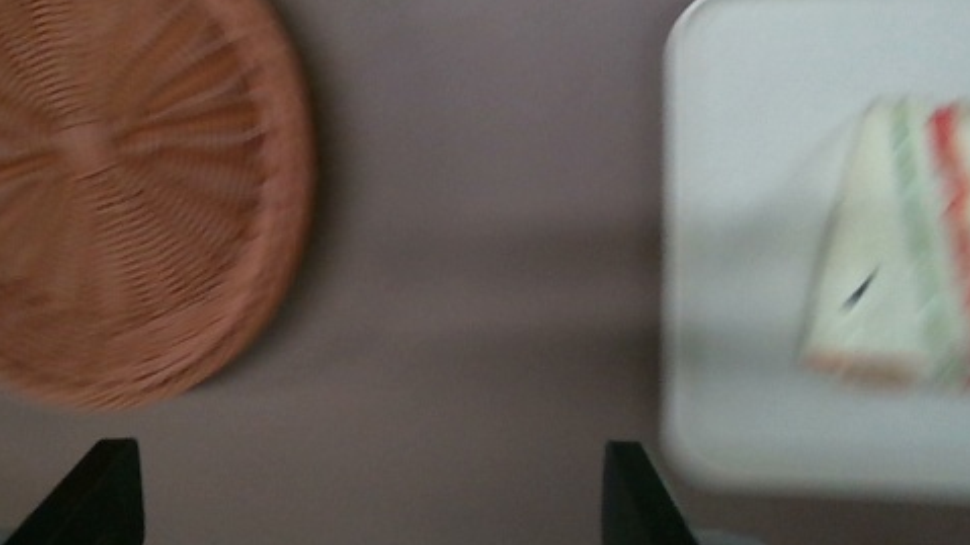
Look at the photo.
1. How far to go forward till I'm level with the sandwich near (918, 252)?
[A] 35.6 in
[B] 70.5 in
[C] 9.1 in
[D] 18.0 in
C
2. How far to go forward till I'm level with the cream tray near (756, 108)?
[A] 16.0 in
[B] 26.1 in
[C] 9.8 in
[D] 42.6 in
C
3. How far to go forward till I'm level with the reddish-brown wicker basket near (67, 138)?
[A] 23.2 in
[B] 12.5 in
B
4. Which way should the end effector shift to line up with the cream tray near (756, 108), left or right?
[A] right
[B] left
A
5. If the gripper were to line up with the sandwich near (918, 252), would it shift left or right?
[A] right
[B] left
A
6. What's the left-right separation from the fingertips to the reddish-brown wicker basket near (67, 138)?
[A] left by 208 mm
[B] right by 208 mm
A
